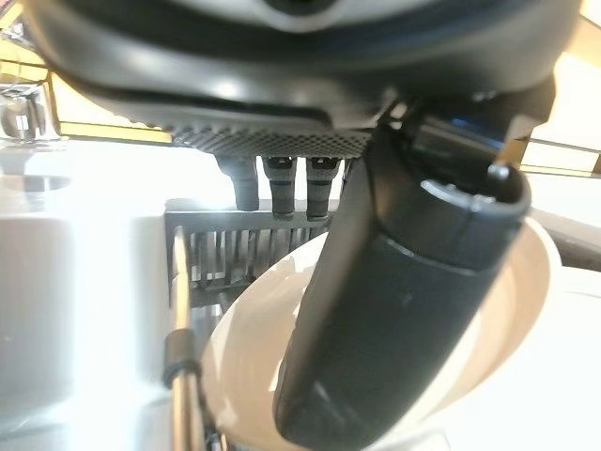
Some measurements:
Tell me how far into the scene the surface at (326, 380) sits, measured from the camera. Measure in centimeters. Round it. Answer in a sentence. The depth of the surface at (326, 380) is 7 centimeters.
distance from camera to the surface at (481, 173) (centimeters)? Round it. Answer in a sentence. The surface at (481, 173) is at a depth of 5 centimeters.
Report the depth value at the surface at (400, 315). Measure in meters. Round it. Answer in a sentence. From the viewpoint of this photo, the surface at (400, 315) is 0.06 meters away.
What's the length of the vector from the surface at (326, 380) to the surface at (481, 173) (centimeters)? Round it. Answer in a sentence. Going straight from the surface at (326, 380) to the surface at (481, 173) covers 6 centimeters.
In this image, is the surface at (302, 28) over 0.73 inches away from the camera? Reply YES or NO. YES
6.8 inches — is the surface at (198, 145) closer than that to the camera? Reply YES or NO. YES
